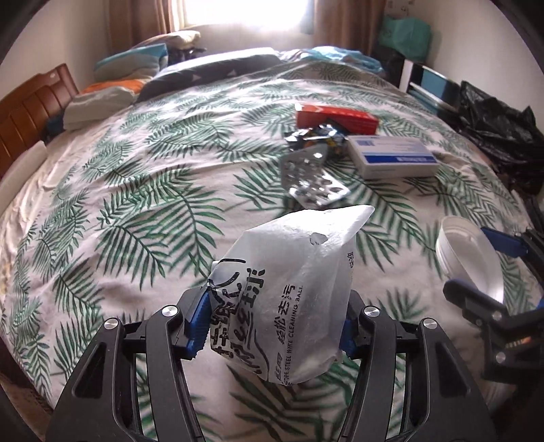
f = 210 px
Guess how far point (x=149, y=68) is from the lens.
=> About 0.779 meters from the camera.
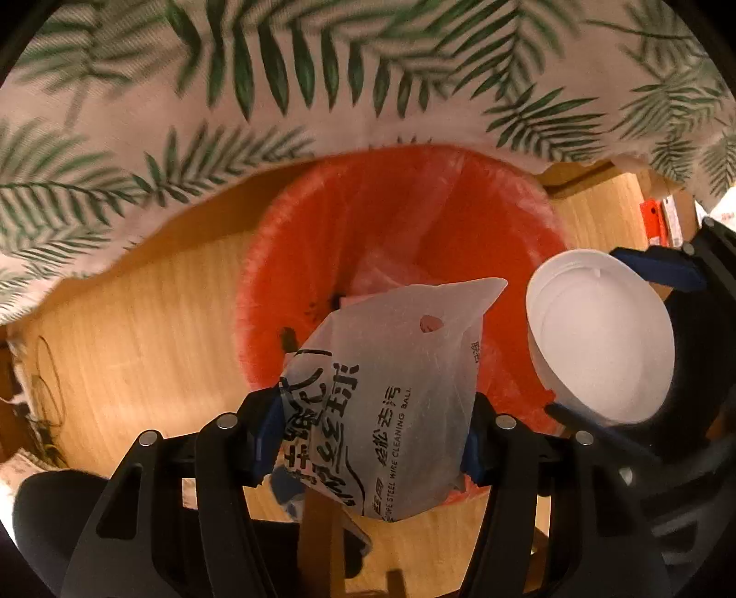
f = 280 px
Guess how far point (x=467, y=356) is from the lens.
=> About 0.081 meters from the camera.
